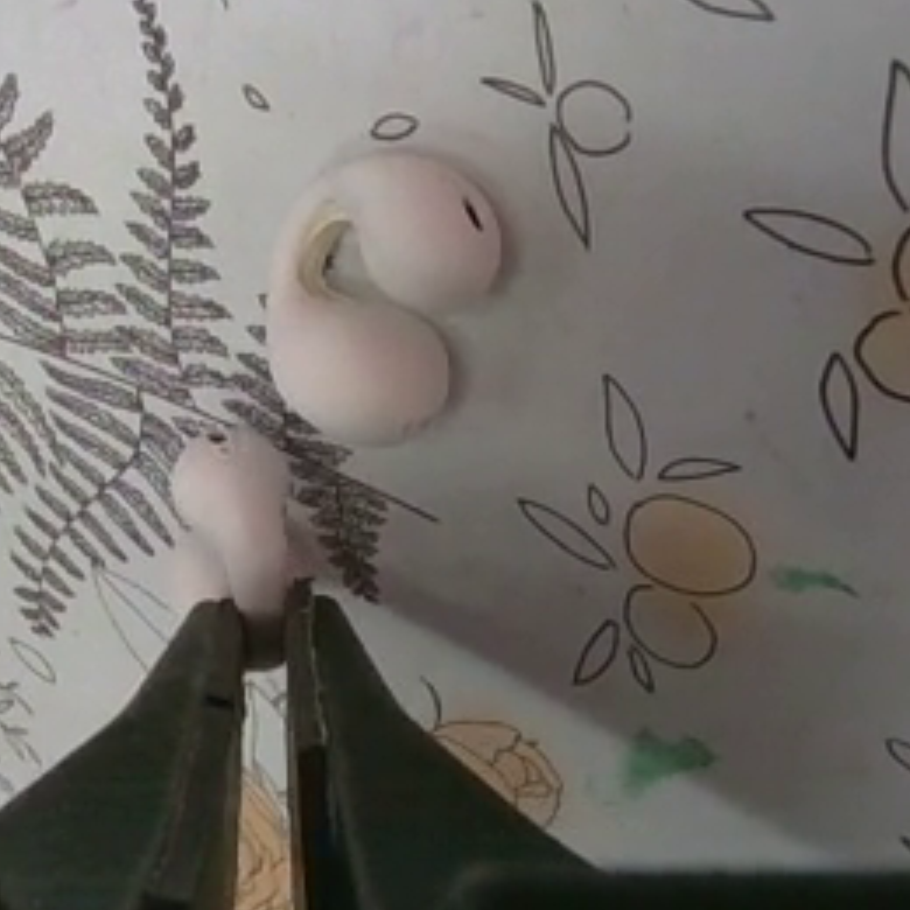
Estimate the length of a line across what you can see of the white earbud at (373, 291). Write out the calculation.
Physical size: about 2.9 cm
Edge pixels: (319, 428), (427, 158)
Apparent size = sqrt((427 - 319)^2 + (428 - 158)^2) = 291 px
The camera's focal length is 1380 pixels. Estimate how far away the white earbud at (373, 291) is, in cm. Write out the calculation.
Depth = focal length * physical size / apparent size = 1380 * 2.9 / 291 = 13.8 cm
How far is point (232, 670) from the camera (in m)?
0.128
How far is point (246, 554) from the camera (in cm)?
15.4
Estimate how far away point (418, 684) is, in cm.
16.1
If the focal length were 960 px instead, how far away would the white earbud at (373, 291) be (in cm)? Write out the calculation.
Depth = focal length * physical size / apparent size = 960 * 2.9 / 291 = 9.6 cm
